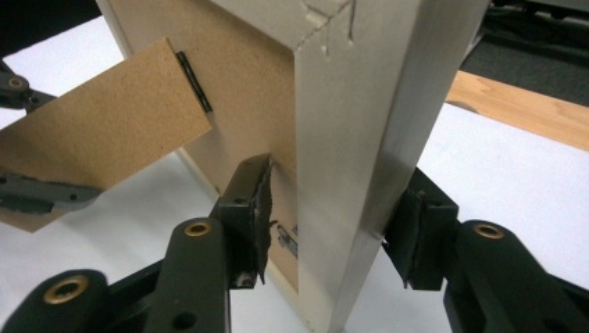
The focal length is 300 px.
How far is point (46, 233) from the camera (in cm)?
23.9
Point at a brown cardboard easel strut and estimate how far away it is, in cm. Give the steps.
Pixel: (103, 131)
Edge pixels: (75, 89), (125, 178)
Size in the image = sqrt((125 - 75)^2 + (178 - 89)^2) = 102 px
Physical size: about 5.2 cm
Distance = focal length * physical size / size in the image = 300 * 5.2 / 102 = 15.3 cm
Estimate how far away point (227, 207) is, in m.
0.074
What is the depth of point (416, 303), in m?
0.190
